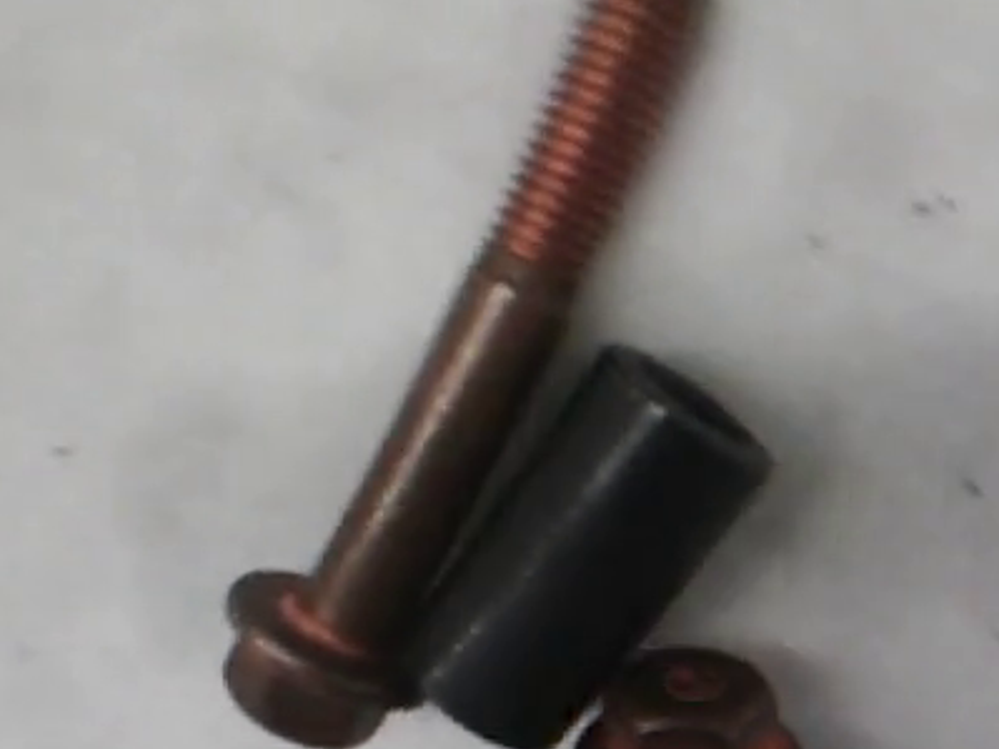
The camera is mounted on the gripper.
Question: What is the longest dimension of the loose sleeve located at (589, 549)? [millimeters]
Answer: about 35 mm

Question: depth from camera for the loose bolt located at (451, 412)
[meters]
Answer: about 0.105 m

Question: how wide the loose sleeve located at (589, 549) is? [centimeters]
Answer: about 1.7 cm

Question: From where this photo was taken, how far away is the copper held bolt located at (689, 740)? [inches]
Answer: about 4.1 in

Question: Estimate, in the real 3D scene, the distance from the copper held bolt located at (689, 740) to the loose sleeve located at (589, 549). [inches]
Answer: about 0.7 in

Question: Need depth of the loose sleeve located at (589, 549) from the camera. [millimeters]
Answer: about 101 mm

